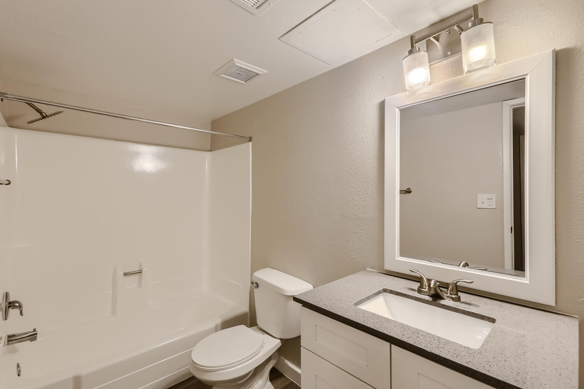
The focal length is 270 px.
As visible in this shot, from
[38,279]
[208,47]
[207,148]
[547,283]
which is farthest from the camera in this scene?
[207,148]

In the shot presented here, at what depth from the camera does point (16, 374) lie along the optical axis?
1697mm

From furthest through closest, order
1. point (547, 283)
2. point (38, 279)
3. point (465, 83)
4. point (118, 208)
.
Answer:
1. point (118, 208)
2. point (38, 279)
3. point (465, 83)
4. point (547, 283)

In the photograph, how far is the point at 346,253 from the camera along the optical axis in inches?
68.4

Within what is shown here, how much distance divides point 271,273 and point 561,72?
195 cm

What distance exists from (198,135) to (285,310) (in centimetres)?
221

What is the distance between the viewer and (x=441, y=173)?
1353 mm

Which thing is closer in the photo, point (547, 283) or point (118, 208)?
point (547, 283)

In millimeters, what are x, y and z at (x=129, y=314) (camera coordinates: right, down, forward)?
(-1446, 1075, 2426)

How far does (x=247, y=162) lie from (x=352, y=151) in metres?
1.20

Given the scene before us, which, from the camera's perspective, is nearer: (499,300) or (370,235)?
(499,300)

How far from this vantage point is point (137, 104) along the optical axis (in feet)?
8.48

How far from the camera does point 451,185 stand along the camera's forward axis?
1316mm

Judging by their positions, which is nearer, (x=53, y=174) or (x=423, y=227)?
(x=423, y=227)

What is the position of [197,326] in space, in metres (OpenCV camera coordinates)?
(-0.74, 1.04, 2.12)

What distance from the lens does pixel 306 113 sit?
2020mm

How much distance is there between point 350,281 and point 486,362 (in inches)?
29.2

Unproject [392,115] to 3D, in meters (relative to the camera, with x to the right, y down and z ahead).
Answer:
(0.55, -0.44, 1.50)

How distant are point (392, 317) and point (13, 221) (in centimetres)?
262

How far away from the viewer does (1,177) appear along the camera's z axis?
183 cm

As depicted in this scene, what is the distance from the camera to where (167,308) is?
2.62 metres

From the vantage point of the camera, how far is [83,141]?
2281 mm

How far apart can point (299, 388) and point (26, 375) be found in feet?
5.98
